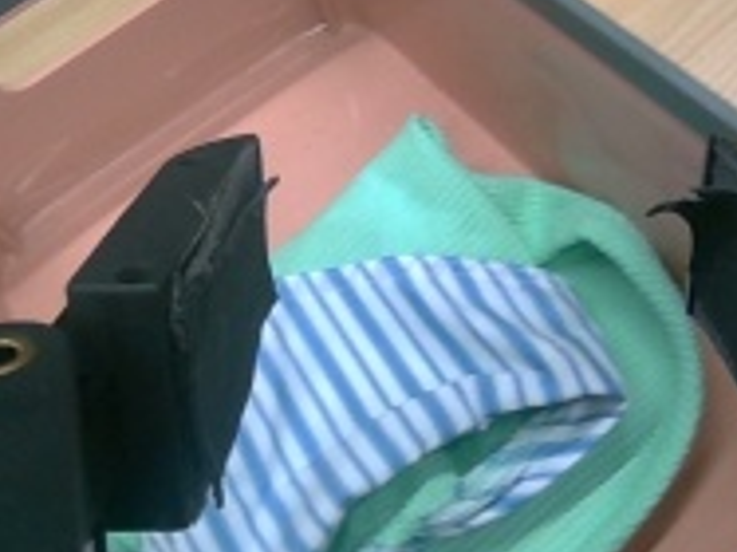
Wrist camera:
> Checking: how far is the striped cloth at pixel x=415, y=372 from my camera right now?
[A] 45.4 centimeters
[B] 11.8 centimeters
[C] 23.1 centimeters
C
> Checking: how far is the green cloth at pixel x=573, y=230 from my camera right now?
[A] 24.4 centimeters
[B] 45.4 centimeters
A
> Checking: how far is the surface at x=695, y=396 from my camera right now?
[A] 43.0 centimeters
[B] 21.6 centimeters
B
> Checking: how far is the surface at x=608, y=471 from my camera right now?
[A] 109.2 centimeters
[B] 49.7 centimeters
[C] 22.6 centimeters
C
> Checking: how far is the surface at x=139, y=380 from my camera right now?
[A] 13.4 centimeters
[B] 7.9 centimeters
B
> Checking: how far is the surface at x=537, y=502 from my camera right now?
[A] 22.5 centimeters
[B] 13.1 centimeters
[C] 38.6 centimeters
A
